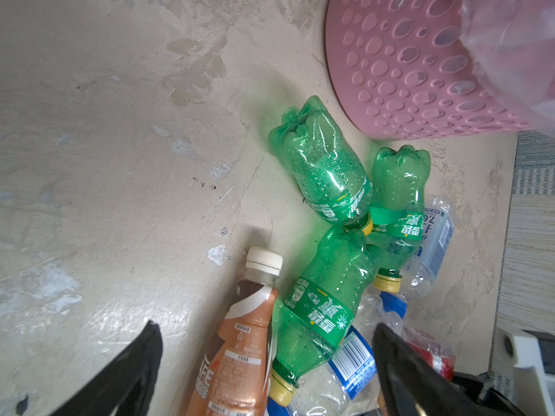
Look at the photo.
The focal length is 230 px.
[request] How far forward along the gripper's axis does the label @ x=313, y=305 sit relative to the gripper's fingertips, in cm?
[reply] 8.4 cm
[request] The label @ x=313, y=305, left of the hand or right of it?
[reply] right
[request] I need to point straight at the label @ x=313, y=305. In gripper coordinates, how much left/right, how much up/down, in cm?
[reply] 4.2 cm to the right / 8.2 cm down
